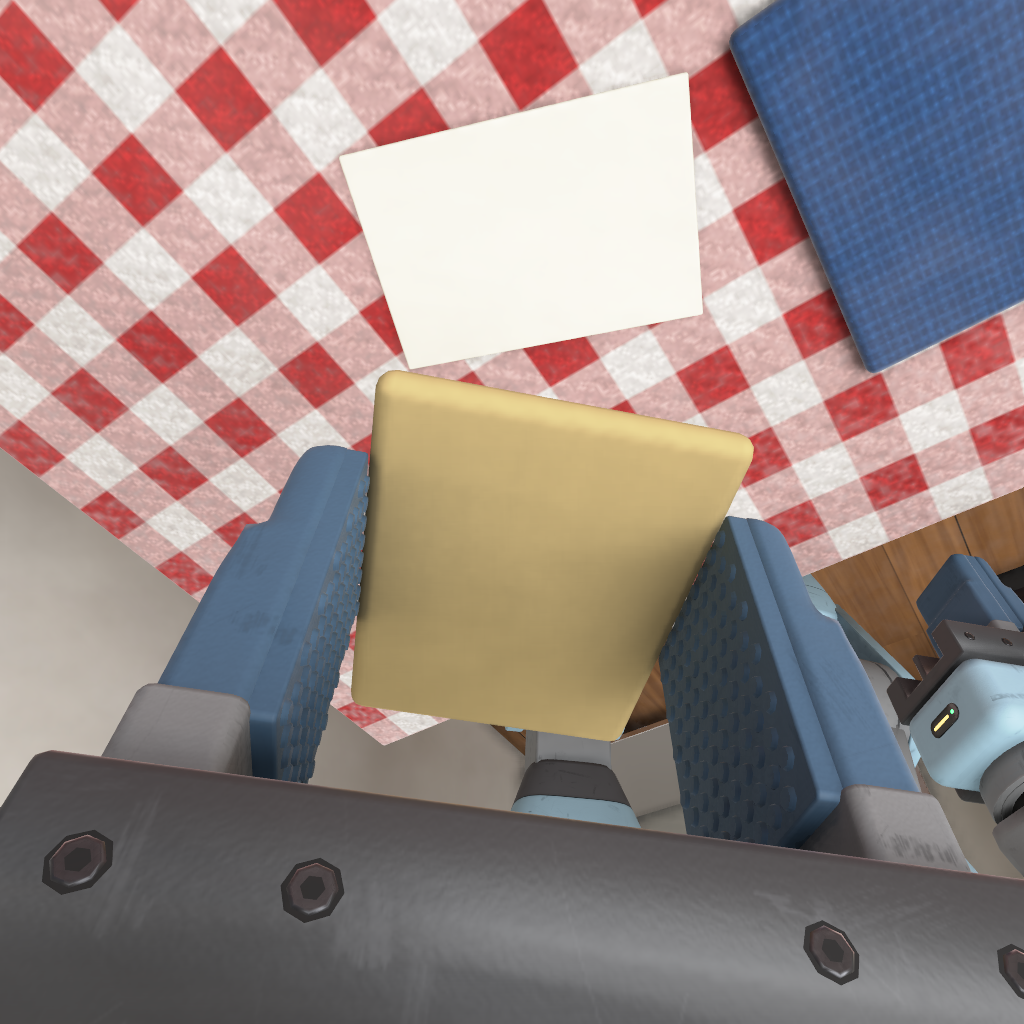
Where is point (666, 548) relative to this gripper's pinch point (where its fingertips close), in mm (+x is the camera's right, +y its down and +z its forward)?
(23, -3, -7)

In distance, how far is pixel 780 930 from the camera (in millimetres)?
61

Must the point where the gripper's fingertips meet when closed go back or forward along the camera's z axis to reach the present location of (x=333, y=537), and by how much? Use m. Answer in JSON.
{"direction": "back", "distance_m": 0.032}

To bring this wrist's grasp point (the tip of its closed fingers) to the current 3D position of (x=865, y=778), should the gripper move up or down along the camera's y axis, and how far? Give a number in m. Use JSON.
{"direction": "down", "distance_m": 0.021}

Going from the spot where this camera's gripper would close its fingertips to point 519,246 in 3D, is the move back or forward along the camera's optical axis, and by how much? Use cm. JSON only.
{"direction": "forward", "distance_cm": 15.8}

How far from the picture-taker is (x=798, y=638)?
3.93 inches

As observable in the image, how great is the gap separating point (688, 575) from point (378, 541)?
55 millimetres

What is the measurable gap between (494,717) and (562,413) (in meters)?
0.075

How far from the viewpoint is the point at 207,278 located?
0.997ft

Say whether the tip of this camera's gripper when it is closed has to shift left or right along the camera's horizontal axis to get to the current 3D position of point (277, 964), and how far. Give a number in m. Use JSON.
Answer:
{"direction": "left", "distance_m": 0.020}

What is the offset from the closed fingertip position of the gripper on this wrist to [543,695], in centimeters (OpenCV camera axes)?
(0.3, 2.8, 1.8)

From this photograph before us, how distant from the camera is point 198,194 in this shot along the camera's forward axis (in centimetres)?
28.3

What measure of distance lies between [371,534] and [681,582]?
55 millimetres

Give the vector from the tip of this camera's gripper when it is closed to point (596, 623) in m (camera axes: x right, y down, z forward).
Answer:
(0.013, 0.011, 0.004)

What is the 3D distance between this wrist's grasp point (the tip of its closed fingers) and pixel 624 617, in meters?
0.021

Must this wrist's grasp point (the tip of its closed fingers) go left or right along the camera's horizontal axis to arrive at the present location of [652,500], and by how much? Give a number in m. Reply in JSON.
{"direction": "right", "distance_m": 0.020}

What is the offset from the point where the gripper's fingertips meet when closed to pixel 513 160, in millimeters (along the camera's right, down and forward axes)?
(-2, -141, 139)

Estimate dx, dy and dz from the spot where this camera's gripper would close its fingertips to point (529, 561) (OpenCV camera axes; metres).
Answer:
(0.000, -0.001, -0.005)

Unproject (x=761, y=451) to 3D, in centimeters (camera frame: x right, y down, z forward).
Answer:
(12.0, -2.9, 34.7)

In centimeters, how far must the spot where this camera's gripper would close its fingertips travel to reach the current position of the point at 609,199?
19.8
